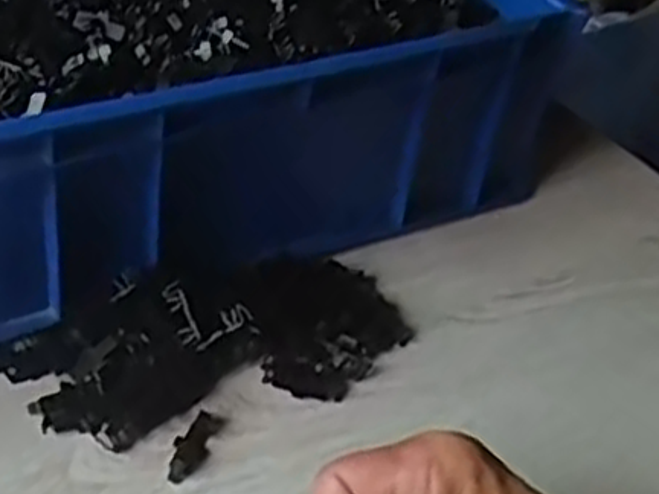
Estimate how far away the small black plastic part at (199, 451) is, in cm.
43.5
